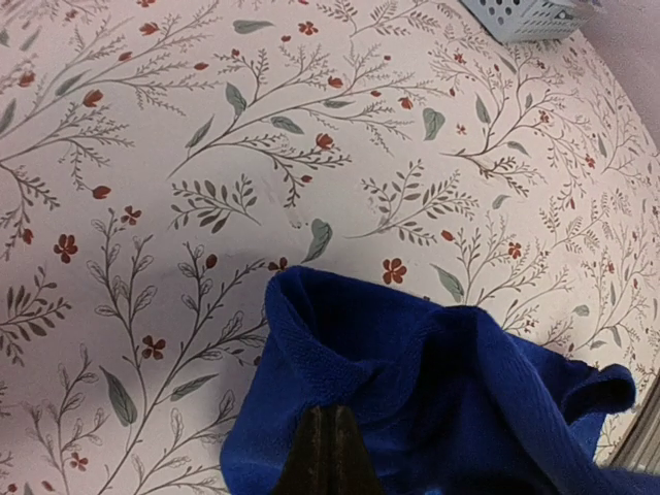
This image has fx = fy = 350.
quick q: the surface at [296, 36] farther from cam than the surface at [193, 259]?
A: No
B: Yes
B
What depth would a depth sensor at the camera report for the surface at [81, 317]?
A: 81 mm
B: 160 mm
C: 41 mm
B
Estimate the distance between the camera and the surface at [463, 106].
A: 263 mm
B: 175 mm
A
Of the surface at [101, 439] and the surface at [452, 220], which lies nearer to the camera?
A: the surface at [101, 439]
B: the surface at [452, 220]
A
how far away is the surface at [156, 17] from the camera in this shot
A: 456 mm
B: 218 mm
B
The surface at [193, 259] and the surface at [156, 17]: distance?
A: 59 mm
B: 109 mm
C: 203 mm
D: 376 mm
C
